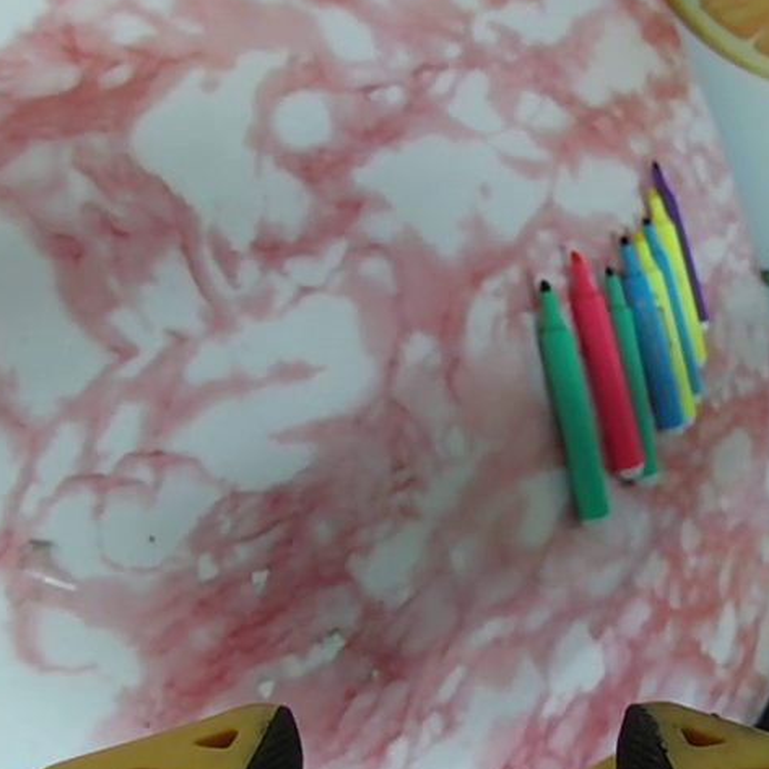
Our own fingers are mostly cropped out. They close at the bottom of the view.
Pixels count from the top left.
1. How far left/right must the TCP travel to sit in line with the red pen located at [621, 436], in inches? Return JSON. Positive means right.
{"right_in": 3.3}
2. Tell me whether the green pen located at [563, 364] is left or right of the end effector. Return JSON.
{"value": "right"}
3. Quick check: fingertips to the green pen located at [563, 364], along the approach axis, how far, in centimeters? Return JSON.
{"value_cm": 24.2}
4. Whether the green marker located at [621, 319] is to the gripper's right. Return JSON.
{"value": true}
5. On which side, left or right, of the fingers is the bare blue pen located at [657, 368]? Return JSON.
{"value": "right"}
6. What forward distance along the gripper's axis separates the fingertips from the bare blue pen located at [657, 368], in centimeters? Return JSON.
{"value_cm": 30.5}
